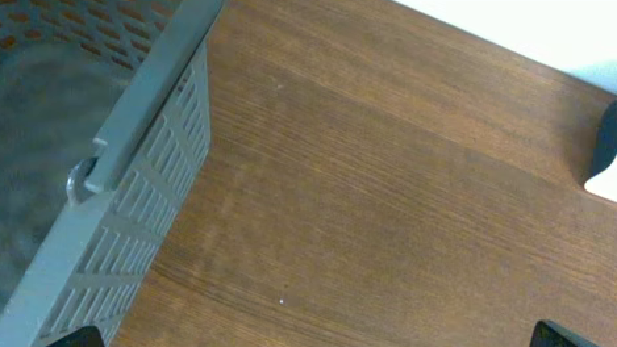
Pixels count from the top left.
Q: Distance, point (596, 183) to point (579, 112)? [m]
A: 0.100 metres
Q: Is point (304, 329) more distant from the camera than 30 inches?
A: Nope
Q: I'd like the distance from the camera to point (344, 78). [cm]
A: 51.8 centimetres
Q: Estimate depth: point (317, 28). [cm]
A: 53.4 centimetres
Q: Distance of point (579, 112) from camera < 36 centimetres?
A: Nope
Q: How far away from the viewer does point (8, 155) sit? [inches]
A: 17.9 inches
